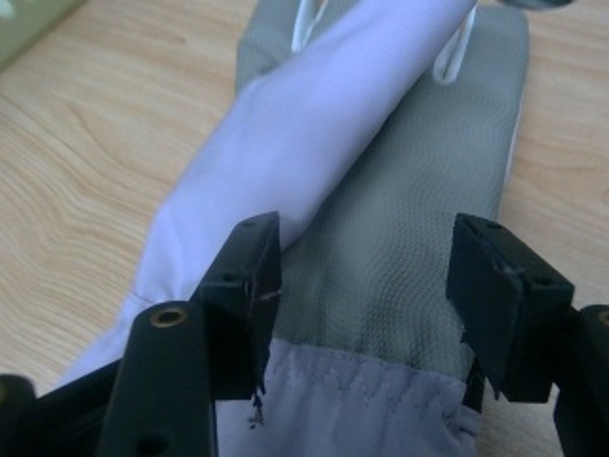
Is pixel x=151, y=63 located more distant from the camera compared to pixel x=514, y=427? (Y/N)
Y
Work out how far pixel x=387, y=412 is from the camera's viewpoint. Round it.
approximately 0.08 metres
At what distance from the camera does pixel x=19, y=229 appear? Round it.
approximately 0.17 metres
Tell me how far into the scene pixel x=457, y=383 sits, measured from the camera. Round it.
approximately 0.08 metres
